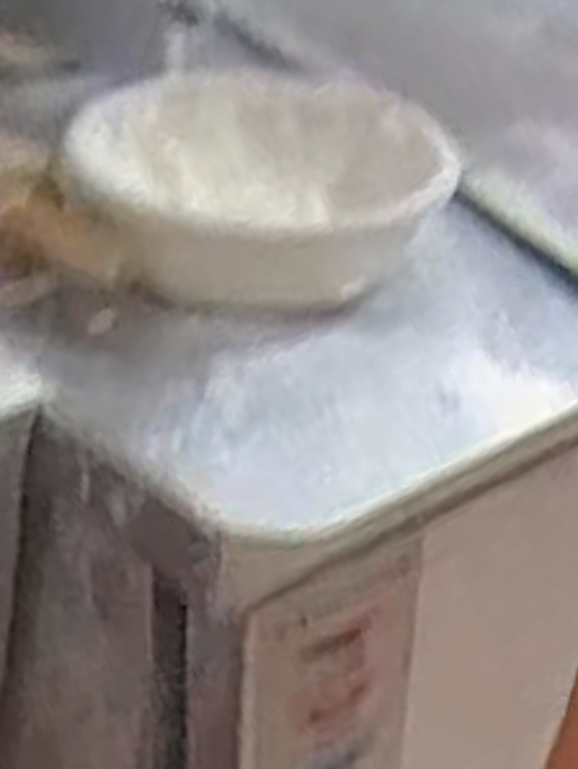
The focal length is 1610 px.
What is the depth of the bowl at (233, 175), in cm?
86.2
